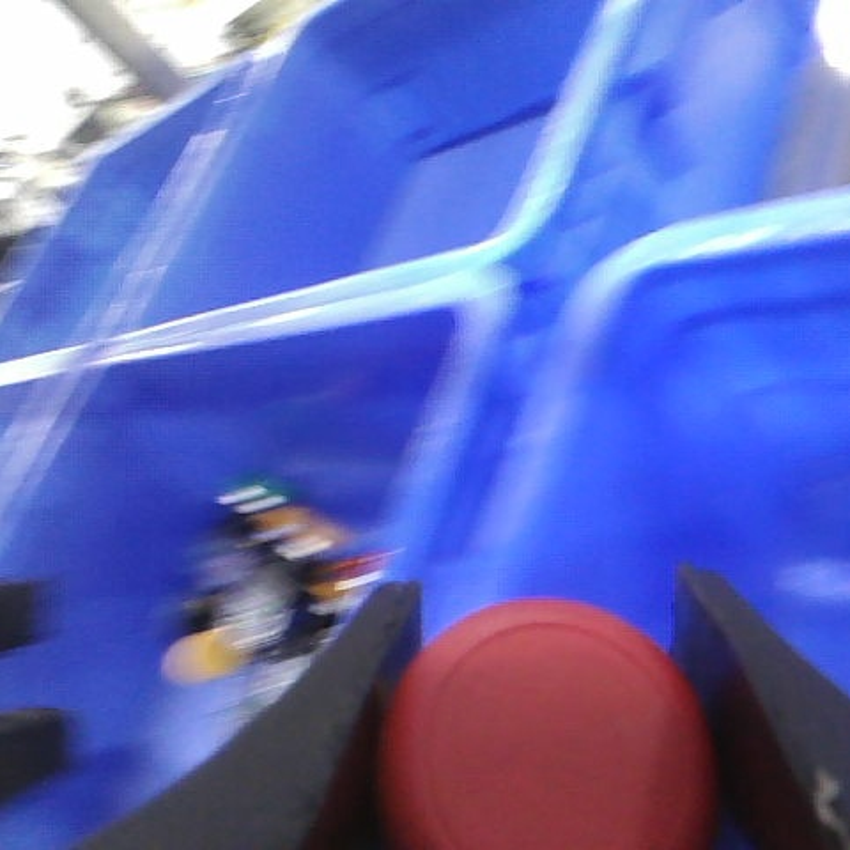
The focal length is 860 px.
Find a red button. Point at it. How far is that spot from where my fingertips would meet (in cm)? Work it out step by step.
Where the fingertips would meet: pixel (548, 642), depth: about 11.7 cm
Red button: pixel (546, 730), depth: about 8.7 cm
Ahead = object depth - fingertip depth = 8.7 - 11.7 = -3.0 cm
Right of the fingertips: about 0.0 cm
Down from the fingertips: about 0.1 cm
Straight-line distance = sqrt(ahead^2 + right^2 + down^2) = sqrt((-3.0)^2 + 0.0^2 + 0.1^2) = 3.0 cm
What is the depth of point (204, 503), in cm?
64.3
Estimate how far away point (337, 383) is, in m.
0.447
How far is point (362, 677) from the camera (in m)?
0.088
